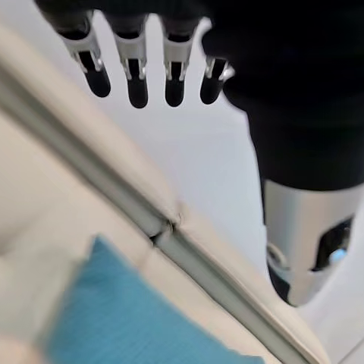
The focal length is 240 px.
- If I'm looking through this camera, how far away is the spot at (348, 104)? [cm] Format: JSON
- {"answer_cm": 5.2}
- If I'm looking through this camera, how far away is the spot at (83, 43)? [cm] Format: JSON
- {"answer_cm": 12.3}
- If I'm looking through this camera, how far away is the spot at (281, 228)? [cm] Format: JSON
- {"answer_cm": 8.7}
